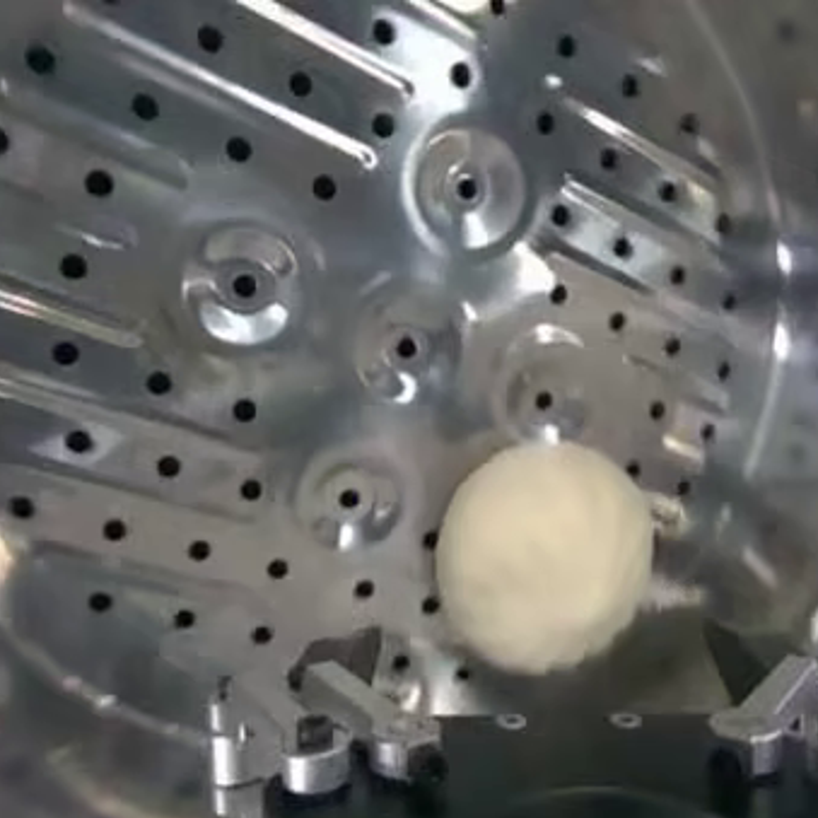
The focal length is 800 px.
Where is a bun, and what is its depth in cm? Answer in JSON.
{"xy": [548, 556], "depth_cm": 23.9}
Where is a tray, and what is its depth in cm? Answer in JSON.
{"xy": [220, 290], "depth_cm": 22.1}
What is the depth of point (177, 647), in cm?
24.5
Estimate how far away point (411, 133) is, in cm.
22.9
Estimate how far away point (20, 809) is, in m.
0.184
